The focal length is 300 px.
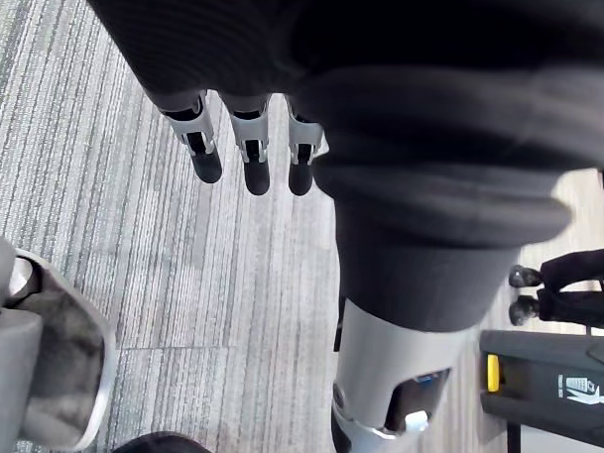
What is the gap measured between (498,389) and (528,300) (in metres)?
0.359

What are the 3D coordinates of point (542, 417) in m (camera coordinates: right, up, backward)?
(0.686, -0.547, -0.816)

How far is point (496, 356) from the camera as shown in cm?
89.2

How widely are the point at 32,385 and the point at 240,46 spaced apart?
0.207 metres

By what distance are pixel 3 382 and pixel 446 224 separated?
0.578ft

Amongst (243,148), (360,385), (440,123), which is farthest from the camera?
(243,148)

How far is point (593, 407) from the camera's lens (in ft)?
2.475

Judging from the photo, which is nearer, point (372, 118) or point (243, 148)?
point (372, 118)

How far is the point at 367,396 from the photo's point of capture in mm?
74

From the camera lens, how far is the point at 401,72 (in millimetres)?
51

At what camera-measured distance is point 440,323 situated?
0.201 ft

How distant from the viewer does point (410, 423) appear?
7.8cm

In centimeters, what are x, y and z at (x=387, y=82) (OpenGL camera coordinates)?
(1.5, 2.5, -5.2)

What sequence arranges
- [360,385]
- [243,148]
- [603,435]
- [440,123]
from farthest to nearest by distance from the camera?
[603,435]
[243,148]
[360,385]
[440,123]

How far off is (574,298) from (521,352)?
31.9 centimetres

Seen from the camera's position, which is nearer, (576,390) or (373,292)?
(373,292)

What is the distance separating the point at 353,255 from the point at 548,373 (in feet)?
3.675

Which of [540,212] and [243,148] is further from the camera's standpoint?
[243,148]

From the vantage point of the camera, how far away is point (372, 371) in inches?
2.78

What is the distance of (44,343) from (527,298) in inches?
52.11

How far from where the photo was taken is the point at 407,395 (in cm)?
7.2

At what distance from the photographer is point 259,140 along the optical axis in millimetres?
158

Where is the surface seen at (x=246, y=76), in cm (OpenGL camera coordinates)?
(-1.4, 3.7, -7.6)
